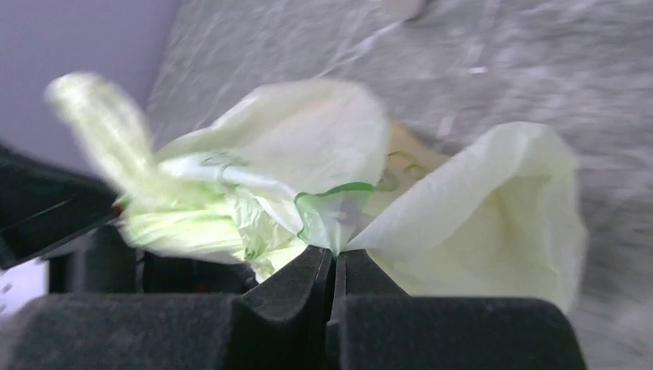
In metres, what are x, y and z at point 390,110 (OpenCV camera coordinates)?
(0.060, -0.069, 0.353)

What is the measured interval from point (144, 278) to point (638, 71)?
47.0cm

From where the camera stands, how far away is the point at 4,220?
25.2 centimetres

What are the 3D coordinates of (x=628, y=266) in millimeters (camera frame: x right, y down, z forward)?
(189, 51, 227)

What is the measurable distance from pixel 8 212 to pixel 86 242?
136mm

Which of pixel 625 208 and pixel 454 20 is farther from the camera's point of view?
pixel 454 20

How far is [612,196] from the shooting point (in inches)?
9.35

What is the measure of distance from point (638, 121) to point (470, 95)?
11.6cm

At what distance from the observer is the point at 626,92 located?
0.789ft

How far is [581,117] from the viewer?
0.26 m

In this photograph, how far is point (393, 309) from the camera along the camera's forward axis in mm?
33

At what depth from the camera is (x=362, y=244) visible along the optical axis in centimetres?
12.0

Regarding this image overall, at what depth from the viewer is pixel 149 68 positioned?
0.66 meters

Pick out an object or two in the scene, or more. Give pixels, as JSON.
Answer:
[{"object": "plastic bag", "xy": [272, 166]}]

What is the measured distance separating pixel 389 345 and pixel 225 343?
0.01 m

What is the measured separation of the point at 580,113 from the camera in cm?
25.6

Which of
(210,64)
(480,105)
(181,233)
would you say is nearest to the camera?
(181,233)

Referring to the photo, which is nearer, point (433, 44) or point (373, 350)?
point (373, 350)
